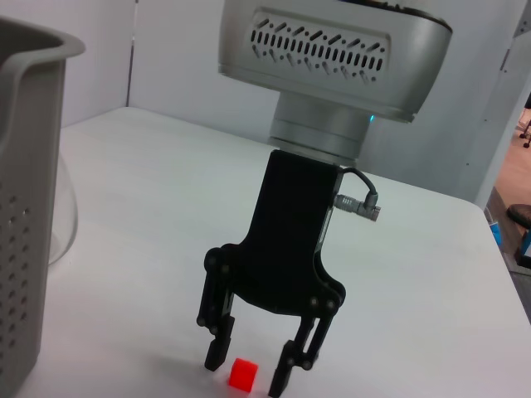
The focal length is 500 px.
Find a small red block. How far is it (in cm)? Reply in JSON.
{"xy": [242, 376], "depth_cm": 31.9}
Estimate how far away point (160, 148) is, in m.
0.68
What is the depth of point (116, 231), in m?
0.46
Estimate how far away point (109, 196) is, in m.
0.52
